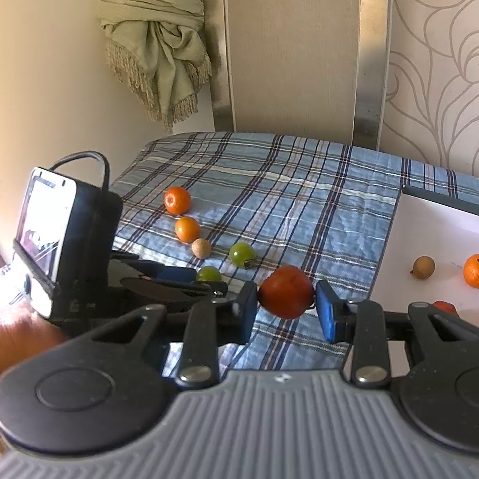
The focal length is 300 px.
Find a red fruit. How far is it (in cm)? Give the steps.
Position in the image: (287, 293)
Endpoints: (268, 310), (306, 276)
Span in pixels = sqrt((306 - 268)**2 + (310 - 276)**2) = 51 px
True span ~ 2.4 cm
Distance = focal length * true span / span in pixels = 300 * 2.4 / 51 = 14.1 cm
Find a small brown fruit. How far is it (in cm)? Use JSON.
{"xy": [424, 264], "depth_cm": 28.8}
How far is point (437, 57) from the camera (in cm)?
47.8
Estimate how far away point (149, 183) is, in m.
0.477
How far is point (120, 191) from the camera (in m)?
0.458
